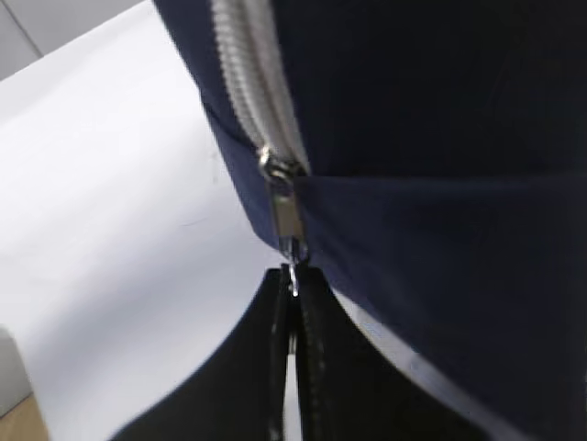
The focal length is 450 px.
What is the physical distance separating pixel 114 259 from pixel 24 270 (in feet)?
0.22

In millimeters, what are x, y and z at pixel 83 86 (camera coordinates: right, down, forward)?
(-229, -126, 490)

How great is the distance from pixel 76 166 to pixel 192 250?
0.17 meters

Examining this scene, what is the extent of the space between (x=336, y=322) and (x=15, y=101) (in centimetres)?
57.2

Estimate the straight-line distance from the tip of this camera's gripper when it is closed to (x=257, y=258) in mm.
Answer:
100

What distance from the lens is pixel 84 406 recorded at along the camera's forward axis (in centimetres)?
19.1

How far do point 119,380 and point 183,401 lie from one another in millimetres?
151

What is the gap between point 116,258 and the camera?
0.26m

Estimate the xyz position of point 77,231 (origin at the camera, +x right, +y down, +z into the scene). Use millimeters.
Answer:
(-140, 18, 290)

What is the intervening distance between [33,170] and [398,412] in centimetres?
39.8

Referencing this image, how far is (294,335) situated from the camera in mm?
110

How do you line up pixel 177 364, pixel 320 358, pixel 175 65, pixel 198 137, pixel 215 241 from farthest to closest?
pixel 175 65
pixel 198 137
pixel 215 241
pixel 177 364
pixel 320 358

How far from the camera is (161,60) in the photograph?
1.557ft

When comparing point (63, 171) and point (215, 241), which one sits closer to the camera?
point (215, 241)

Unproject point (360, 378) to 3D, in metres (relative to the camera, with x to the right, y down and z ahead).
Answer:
(0.010, 0.027, 0.071)

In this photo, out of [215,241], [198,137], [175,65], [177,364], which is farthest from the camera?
[175,65]

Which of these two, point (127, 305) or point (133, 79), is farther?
point (133, 79)

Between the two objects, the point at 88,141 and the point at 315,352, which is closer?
the point at 315,352

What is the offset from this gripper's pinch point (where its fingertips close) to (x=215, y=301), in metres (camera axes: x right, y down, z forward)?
(-0.036, 0.020, 0.088)

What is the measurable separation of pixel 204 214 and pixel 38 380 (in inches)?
4.42

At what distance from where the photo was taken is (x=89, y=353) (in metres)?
0.21

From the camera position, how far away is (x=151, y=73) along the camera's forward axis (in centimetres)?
45.5

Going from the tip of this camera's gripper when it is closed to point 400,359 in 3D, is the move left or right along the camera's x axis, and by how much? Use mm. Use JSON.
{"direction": "right", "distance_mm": 38}

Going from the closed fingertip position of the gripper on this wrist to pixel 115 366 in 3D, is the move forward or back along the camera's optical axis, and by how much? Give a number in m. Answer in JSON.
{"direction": "forward", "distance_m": 0.080}

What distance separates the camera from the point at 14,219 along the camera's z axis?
13.01 inches

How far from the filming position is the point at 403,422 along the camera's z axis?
0.06 meters

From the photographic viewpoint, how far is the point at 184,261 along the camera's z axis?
9.30 inches
